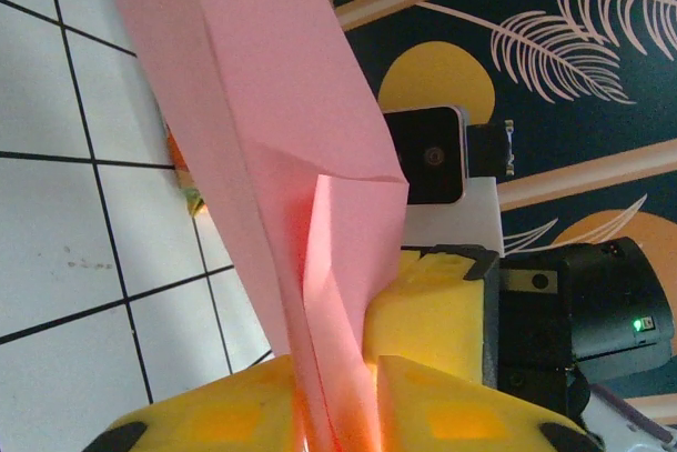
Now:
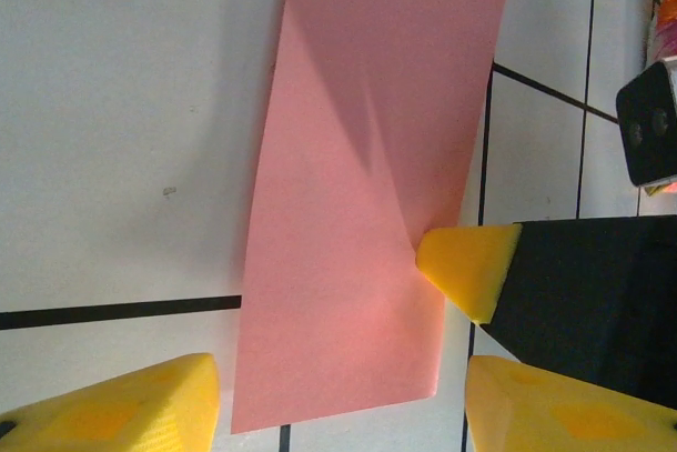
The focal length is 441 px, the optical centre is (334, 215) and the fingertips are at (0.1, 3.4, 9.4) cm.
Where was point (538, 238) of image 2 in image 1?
out of view
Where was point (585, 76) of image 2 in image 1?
[85, 135]
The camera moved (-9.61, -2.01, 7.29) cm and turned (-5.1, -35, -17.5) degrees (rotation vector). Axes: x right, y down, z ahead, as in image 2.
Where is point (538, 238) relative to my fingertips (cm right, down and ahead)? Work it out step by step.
In image 1: out of view, so can't triangulate
Depth ≈ 13.2 cm
Right of the camera = (x - centre x) · depth / focal length = (538 - 334) · 13.2 / 441 = 6.1 cm
Down from the camera = (y - centre y) · depth / focal length = (238 - 215) · 13.2 / 441 = 0.7 cm
From the fingertips = (right, down, depth) - fingertips = (6.1, 0.7, 13.2) - (0.1, 3.4, 9.4) = (6.0, -2.7, 3.8) cm
Between the fingers? no
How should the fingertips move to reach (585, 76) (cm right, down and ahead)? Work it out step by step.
In image 1: (85, 135)
Lens distortion: small
Corrected for the turn = (85, 135) rotated by (5.1, 35, 17.5) degrees = (408, 79)
Shift in x = 408 - 585 = -177 px
Pixels from centre = 408 - 334 = 74 px
Depth = (focal length · move right - pixels from centre · move ahead) / shift = (441 · (-9.61) - 74 · 7.29) / (-177) = (-4238.01 - 539.46) / (-177) = -4777.47 / (-177) = 27.0 cm
Right of the camera ≈ 15.6 cm
Down from the camera ≈ -8.7 cm
From the fingertips = (right, down, depth) - fingertips = (15.6, -8.7, 27.0) - (0.1, 3.4, 9.4) = (15.5, -12.1, 17.6) cm
Between the fingers? no
